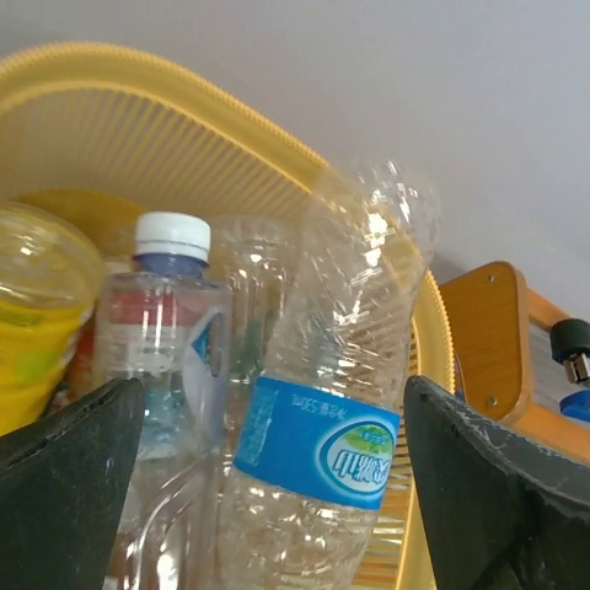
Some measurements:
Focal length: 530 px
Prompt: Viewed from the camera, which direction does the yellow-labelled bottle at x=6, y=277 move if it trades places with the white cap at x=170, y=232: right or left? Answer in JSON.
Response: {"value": "right"}

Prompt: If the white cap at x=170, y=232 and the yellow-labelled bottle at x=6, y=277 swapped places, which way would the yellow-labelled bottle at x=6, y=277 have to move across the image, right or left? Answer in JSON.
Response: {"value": "right"}

